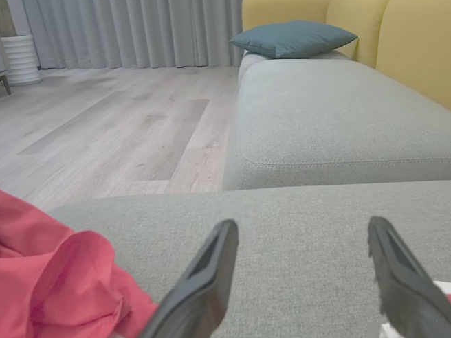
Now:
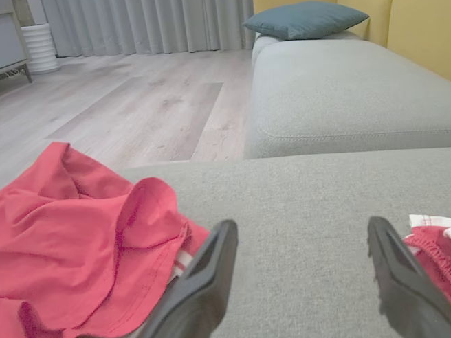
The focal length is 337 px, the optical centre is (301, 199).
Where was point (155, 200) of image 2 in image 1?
[91, 260]
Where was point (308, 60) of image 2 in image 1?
[295, 80]
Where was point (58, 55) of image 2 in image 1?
[40, 67]
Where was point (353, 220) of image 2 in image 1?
[341, 280]
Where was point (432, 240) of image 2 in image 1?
hidden
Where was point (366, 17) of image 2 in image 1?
[354, 38]
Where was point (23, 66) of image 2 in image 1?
[2, 78]
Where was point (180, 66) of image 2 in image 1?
[166, 81]
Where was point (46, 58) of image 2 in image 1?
[27, 70]
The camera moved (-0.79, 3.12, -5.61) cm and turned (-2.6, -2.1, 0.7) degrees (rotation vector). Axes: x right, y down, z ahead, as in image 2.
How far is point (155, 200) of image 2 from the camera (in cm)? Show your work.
In image 1: (91, 260)
Lens distortion: small
Corrected for the turn = (91, 260) rotated by (2.6, 2.1, -0.7) degrees = (110, 246)
Parallax in y = 246 - 200 = 46 px
Pixels from centre = 246 - 199 = 47 px
Depth = (focal length × move down - pixels from centre × move ahead) / parallax = (337 × 3.12 - 47 × (-5.61)) / 46 = (1051.44 - (-263.67)) / 46 = 1315.11 / 46 = 28.6 cm
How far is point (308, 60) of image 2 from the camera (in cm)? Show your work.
In image 1: (295, 80)
Lens distortion: small
Corrected for the turn = (295, 80) rotated by (2.6, 2.1, -0.7) degrees = (306, 63)
Parallax in y = 63 - 60 = 3 px, too small to triangulate
Estimated depth ≈ 106.5 cm
